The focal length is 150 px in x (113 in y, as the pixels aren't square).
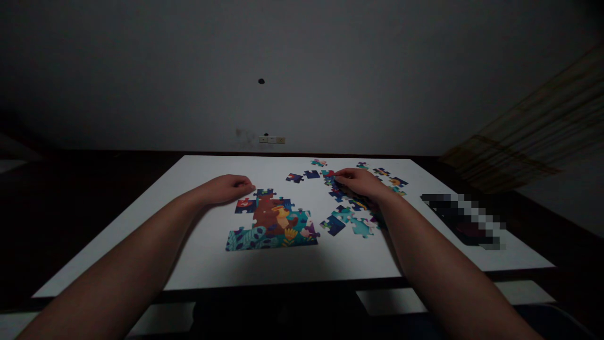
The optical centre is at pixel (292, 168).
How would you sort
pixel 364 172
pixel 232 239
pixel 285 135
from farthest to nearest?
pixel 285 135
pixel 364 172
pixel 232 239

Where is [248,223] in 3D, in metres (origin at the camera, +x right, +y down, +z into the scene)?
(-0.098, 0.162, 0.324)

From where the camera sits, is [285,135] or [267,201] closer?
[267,201]

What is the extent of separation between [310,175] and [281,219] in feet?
0.68

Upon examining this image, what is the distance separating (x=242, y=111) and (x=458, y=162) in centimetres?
236.5

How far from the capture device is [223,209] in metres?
0.35

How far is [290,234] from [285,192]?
0.14 metres

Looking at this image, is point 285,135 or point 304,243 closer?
point 304,243

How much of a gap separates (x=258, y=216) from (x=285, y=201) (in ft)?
0.27

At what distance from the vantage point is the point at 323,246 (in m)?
0.29

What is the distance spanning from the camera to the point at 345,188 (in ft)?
1.41

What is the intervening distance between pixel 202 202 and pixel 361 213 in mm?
369

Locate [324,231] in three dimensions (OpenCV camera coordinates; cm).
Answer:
(7.0, 18.3, 31.8)

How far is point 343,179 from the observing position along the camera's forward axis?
38.5 cm

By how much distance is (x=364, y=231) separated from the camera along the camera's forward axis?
12.72 inches

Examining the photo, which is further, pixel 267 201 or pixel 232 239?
pixel 267 201

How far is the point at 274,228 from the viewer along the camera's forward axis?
316 mm

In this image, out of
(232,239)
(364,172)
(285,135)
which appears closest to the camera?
(232,239)

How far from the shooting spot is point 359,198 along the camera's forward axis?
1.328 ft

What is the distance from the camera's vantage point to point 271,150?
158.4 cm

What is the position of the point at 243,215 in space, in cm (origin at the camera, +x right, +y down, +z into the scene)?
(-11.6, 14.7, 34.0)

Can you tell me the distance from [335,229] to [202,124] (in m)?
1.36

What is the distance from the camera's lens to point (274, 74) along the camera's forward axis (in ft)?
3.26
